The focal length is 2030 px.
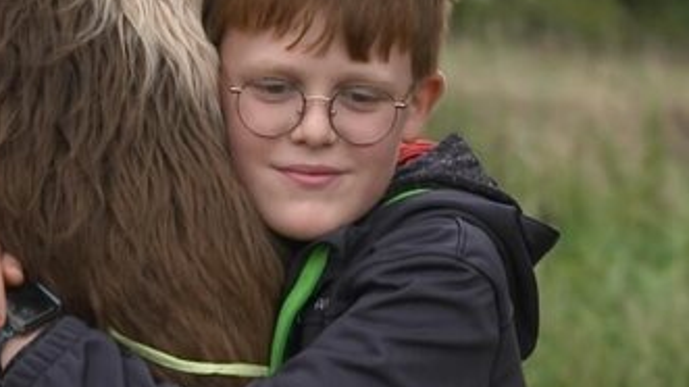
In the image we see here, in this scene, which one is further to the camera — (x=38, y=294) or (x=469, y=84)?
(x=469, y=84)

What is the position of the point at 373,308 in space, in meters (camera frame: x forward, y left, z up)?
(2.17, -0.03, -0.12)

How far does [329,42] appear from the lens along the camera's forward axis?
2.32 meters

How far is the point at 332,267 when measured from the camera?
228 centimetres

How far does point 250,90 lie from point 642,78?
11.2 meters

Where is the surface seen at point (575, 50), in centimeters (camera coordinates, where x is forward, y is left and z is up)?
(1461, -166, 102)

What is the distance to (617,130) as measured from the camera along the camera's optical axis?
10321 millimetres

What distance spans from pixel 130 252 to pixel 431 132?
7.33 metres

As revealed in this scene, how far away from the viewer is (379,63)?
7.72 feet

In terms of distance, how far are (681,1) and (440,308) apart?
42030 millimetres

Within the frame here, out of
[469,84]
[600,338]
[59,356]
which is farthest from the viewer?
[469,84]

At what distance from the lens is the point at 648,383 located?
6869mm

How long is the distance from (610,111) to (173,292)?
8.87m

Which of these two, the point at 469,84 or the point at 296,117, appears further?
the point at 469,84

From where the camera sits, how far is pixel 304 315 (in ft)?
7.41

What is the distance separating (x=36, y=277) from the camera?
2.17 meters

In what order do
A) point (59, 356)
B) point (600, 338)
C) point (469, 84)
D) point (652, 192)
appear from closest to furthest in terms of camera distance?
point (59, 356) → point (600, 338) → point (652, 192) → point (469, 84)

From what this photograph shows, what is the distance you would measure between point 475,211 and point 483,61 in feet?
37.7

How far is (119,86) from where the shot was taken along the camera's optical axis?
2161 millimetres

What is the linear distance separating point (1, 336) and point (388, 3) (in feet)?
1.94

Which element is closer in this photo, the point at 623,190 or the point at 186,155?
the point at 186,155

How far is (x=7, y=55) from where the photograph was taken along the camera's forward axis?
2.17 m

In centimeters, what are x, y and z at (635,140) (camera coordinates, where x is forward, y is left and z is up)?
(1003, -144, 26)
